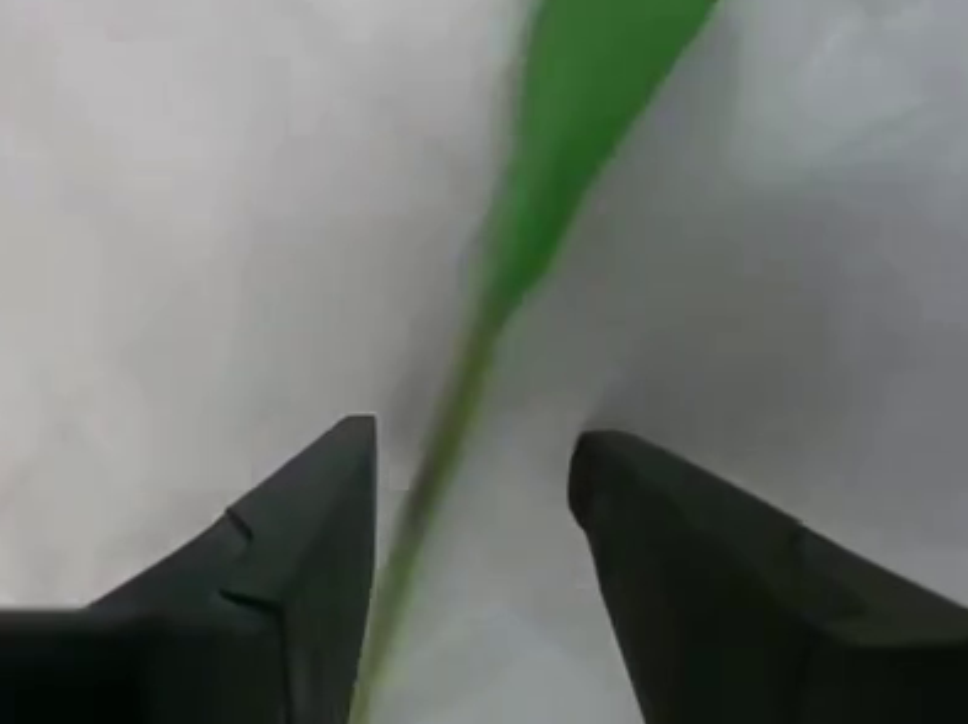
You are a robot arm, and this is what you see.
Prompt: What's the hand-relative offset to the green stem seen at (471,365)?
Response: Left by 0.3 cm / up by 1.0 cm / forward by 0.3 cm

